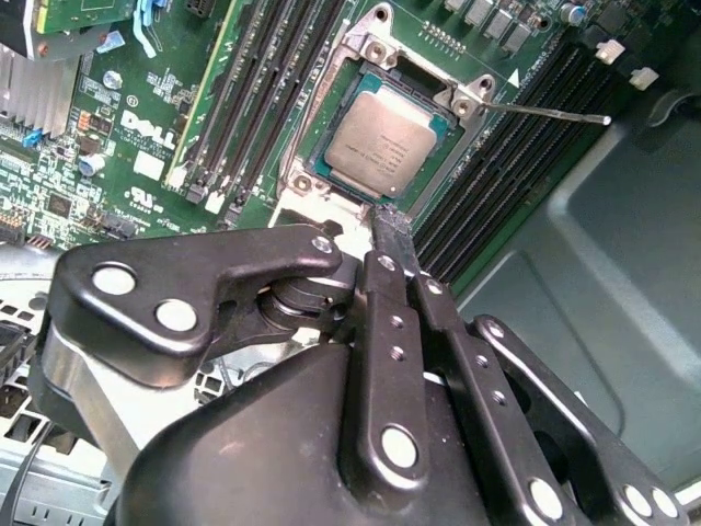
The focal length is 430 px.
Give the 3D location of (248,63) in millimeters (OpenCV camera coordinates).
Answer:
(-44, -86, 187)

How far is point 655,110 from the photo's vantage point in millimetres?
186

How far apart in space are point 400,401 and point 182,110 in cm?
18.3

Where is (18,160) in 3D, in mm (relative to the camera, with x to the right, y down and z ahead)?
(-167, -50, 216)

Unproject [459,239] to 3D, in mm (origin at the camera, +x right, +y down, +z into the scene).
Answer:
(60, -12, 236)

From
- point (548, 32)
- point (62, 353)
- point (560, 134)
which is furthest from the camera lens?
point (560, 134)

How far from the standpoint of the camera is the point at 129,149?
213 mm

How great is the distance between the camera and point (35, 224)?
9.26 inches

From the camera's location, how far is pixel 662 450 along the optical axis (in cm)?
12.8

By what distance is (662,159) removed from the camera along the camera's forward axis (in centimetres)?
17.7

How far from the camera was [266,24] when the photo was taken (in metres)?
0.180

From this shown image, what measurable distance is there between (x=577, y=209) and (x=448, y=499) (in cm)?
18.3

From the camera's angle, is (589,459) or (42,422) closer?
(589,459)

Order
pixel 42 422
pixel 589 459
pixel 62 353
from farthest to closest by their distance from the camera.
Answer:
pixel 42 422 > pixel 589 459 > pixel 62 353

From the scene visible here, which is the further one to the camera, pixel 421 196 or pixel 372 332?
pixel 421 196

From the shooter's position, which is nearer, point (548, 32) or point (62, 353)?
point (62, 353)

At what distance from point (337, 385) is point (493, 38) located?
6.67 inches

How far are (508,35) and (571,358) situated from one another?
0.136 metres

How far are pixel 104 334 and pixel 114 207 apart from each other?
7.57 inches

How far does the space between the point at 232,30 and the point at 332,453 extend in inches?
6.34

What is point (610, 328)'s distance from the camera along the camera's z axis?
0.530ft

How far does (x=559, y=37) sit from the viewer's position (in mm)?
185

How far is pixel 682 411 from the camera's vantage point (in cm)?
12.8
